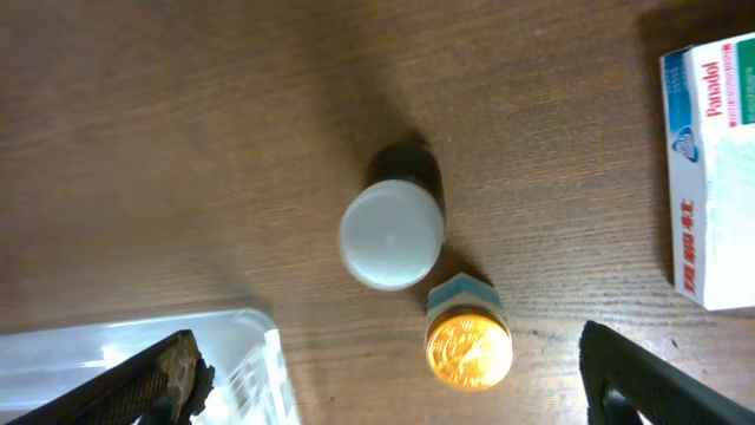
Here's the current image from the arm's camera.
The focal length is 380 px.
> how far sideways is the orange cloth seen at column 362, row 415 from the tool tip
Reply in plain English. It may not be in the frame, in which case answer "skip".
skip
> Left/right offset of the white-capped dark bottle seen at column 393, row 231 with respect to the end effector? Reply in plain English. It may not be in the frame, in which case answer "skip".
Should be 0.6 cm right.
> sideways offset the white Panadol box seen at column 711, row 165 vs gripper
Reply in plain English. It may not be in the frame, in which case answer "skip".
Looks like 15.0 cm right.
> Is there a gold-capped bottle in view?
Yes
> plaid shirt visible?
No
